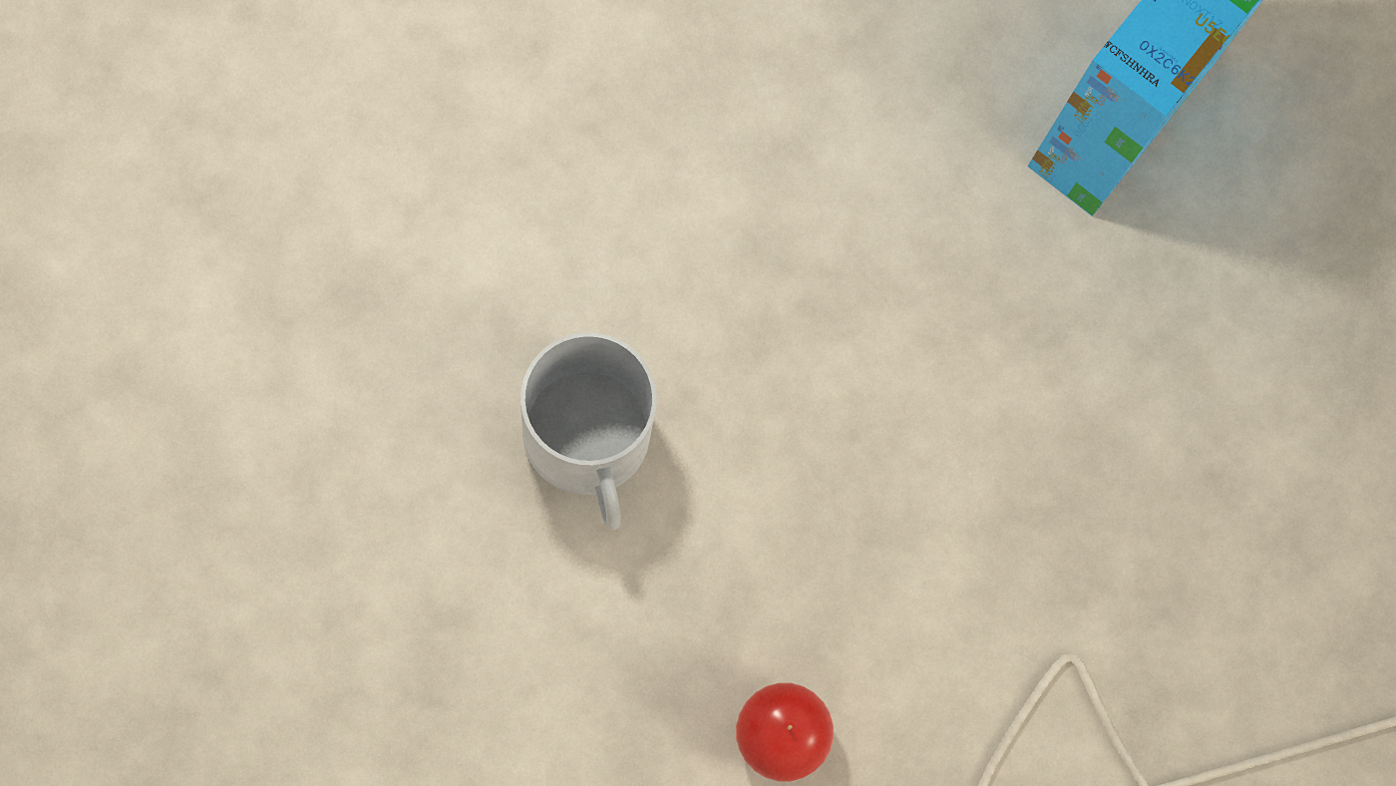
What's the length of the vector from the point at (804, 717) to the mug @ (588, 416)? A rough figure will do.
around 1ft
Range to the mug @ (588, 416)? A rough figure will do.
around 6ft
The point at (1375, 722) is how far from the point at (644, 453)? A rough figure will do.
around 2ft
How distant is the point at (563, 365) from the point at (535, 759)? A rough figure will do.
around 1ft
